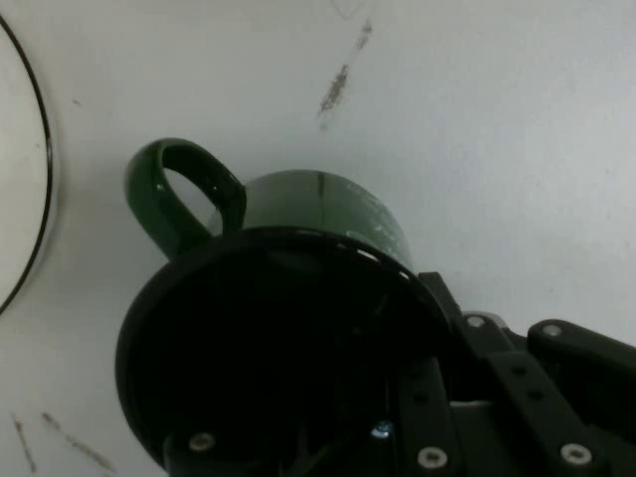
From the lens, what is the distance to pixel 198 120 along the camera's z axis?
0.26 metres

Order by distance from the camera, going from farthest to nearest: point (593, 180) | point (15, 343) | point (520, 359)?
point (15, 343), point (593, 180), point (520, 359)

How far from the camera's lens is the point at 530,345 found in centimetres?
14.6

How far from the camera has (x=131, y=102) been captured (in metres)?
0.26

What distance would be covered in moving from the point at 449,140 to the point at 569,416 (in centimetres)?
16.6

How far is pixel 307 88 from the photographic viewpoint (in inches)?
9.96

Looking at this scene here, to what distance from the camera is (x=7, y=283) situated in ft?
0.89

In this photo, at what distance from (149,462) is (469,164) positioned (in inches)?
7.72

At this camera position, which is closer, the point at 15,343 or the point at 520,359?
the point at 520,359

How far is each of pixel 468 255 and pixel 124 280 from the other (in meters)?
0.15

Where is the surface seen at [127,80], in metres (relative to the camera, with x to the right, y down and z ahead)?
(-0.082, -0.067, 0.259)

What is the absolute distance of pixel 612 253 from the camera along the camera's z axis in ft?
0.82

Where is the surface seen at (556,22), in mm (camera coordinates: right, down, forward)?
(95, -86, 242)

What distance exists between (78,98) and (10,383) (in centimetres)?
13.4

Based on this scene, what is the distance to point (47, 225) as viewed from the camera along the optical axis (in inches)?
10.56

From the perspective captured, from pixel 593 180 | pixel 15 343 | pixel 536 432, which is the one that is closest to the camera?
pixel 536 432

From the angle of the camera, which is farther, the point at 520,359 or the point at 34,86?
the point at 34,86

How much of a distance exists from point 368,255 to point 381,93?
12.6 cm

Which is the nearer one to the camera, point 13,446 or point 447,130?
point 447,130

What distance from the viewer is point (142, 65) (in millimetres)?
257

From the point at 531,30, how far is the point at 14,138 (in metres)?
0.22

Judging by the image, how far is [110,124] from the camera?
0.858 feet

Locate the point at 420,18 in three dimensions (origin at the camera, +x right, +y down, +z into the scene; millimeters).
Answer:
(41, -89, 246)
